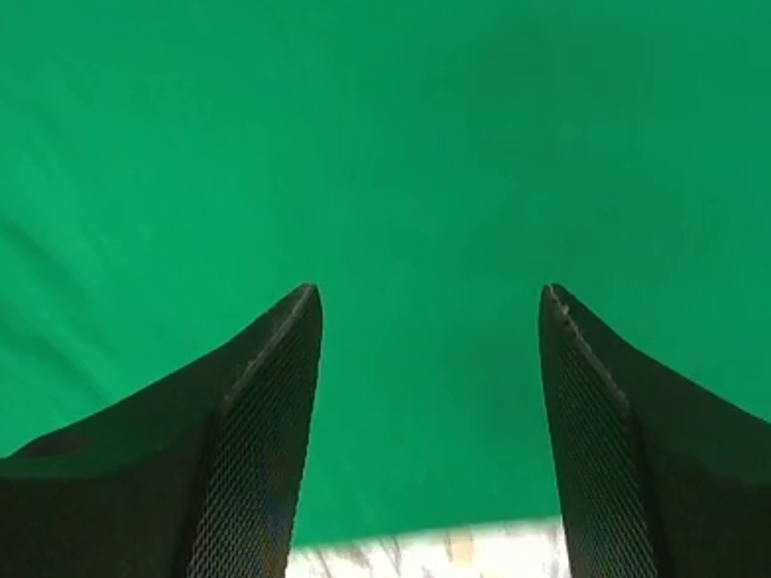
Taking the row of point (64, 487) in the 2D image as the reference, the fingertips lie above it.
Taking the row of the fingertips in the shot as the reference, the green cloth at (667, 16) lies above it.
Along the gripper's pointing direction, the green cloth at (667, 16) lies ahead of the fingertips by 9.9 centimeters.
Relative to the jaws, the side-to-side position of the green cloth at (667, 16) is 6.6 centimeters to the right.
